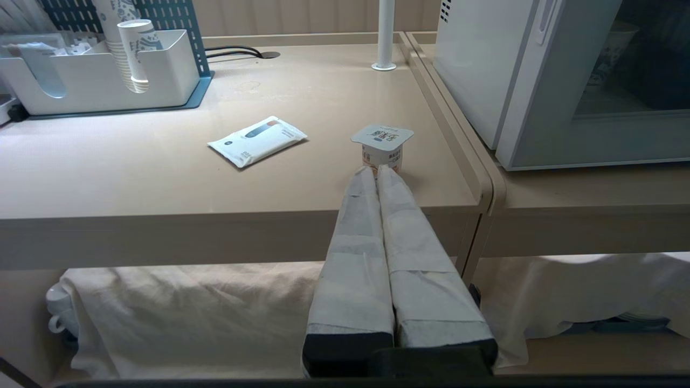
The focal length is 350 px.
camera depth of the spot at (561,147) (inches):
18
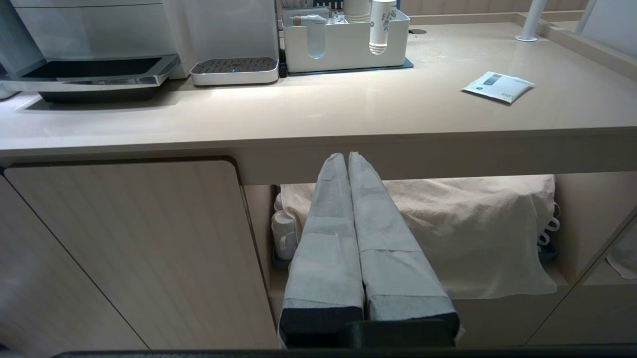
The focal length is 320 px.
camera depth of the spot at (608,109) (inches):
23
